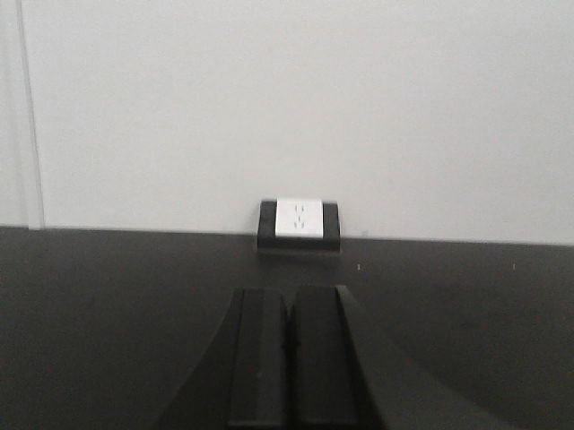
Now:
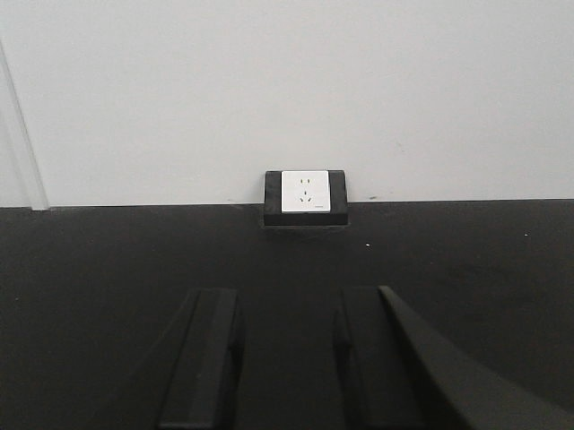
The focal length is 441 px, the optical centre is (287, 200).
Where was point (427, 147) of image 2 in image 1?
[417, 184]
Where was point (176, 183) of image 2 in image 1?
[174, 208]
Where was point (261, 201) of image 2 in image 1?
[255, 228]
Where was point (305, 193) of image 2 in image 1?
[299, 219]
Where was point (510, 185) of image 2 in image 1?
[498, 227]
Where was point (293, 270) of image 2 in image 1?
[284, 282]
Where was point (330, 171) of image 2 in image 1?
[324, 202]
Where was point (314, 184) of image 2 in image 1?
[308, 211]
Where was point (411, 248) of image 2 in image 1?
[401, 271]
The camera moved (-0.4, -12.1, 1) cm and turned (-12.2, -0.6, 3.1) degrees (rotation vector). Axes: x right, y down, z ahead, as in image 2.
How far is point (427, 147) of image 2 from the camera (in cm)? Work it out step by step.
In image 1: (417, 184)
Lens distortion: small
Without the rotation = (417, 184) rotated by (12.2, 0.6, -3.1) degrees = (423, 80)
Parallax in y = 80 - 147 = -67 px
Pixels from centre = 80 - 200 = -120 px
Depth = (focal length * move down - pixels from centre * move ahead) / parallax = (441 * (-12.1) - (-120) * 1) / (-67) = (-5336.1 - (-120)) / (-67) = -5216.1 / (-67) = 77.9 cm
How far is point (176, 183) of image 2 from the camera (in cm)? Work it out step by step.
In image 1: (174, 208)
Lens distortion: small
Without the rotation = (174, 208) rotated by (12.2, 0.6, -3.1) degrees = (175, 119)
Parallax in y = 119 - 183 = -64 px
Pixels from centre = 119 - 200 = -81 px
Depth = (focal length * move down - pixels from centre * move ahead) / parallax = (441 * (-12.1) - (-81) * 1) / (-64) = (-5336.1 - (-81)) / (-64) = -5255.1 / (-64) = 82.1 cm
